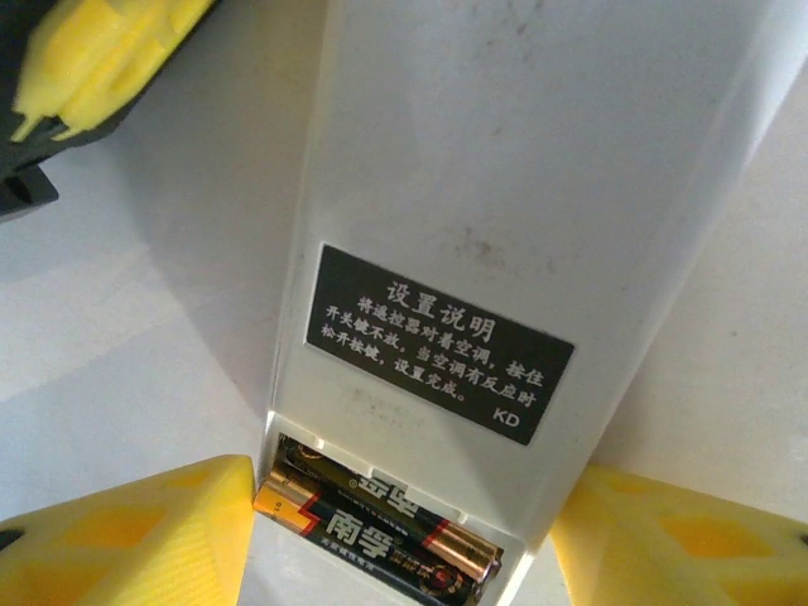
Query: Sideways move to line up with the remote control at pixel 505,190, please. Report lengths in metres.
Result: Right by 0.011 m.
